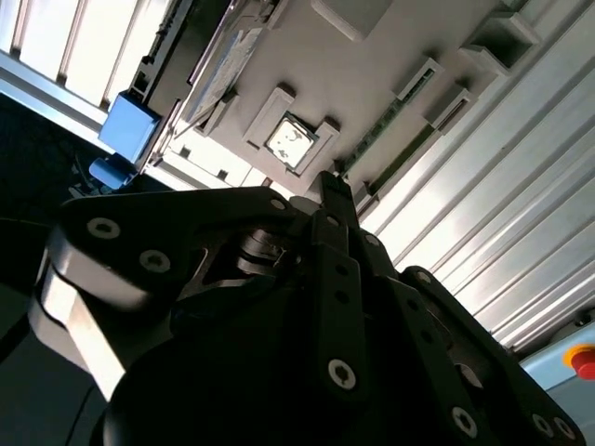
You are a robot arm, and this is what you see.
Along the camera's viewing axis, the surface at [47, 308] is eight centimetres out.
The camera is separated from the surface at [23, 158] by one hundred twenty-eight centimetres.
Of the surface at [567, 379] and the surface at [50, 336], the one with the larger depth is the surface at [567, 379].
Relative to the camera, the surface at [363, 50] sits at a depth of twenty-eight centimetres.
